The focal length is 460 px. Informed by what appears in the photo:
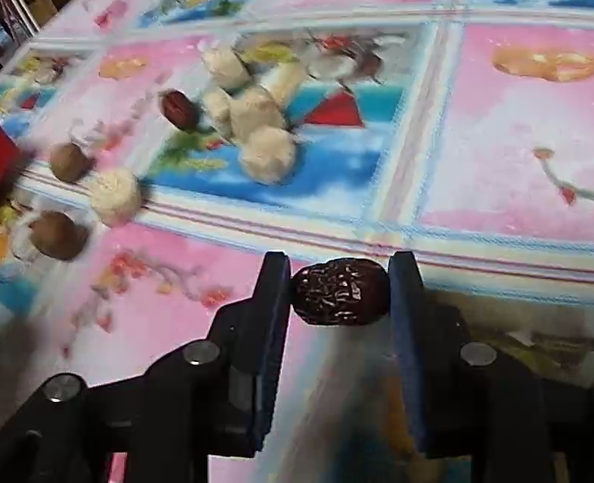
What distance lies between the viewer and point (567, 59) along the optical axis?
181mm

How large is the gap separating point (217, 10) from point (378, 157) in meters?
0.216

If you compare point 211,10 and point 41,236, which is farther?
point 211,10

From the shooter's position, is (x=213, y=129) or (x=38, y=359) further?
(x=213, y=129)

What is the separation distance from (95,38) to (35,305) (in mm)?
286

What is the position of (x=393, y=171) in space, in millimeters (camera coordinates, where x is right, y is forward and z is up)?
(39, 183, 28)

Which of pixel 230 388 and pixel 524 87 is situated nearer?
pixel 230 388

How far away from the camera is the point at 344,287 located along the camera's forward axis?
119 mm

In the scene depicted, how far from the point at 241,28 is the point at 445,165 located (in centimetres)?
18.8

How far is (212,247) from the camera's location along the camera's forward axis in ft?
0.633

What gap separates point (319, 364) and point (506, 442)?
0.094 meters

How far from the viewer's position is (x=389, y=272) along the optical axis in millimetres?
122

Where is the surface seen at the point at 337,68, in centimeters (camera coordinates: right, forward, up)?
(2.1, 23.2, 9.1)

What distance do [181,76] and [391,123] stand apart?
15.3 centimetres

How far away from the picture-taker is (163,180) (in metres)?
0.228

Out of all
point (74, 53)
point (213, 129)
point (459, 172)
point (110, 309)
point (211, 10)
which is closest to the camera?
point (459, 172)

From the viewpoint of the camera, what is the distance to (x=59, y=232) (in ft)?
0.675

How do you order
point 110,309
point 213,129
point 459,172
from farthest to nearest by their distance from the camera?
point 213,129
point 110,309
point 459,172

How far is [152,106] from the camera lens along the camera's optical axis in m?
0.273

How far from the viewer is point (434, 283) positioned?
0.500ft

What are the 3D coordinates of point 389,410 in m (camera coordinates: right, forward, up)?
(0.027, 0.134, -0.053)

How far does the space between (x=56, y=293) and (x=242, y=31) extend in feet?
0.668

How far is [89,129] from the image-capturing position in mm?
285
